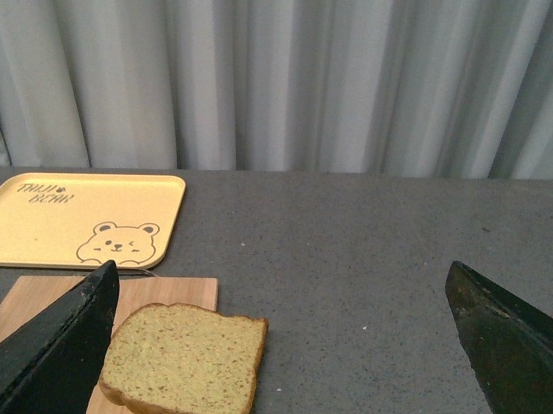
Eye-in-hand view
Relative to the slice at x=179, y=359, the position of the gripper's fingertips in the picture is higher.
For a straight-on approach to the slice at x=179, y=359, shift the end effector 0.065 m to the left and 0.251 m down.
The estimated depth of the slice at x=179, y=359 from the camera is 0.360 m.
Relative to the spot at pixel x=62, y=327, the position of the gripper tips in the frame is higher.
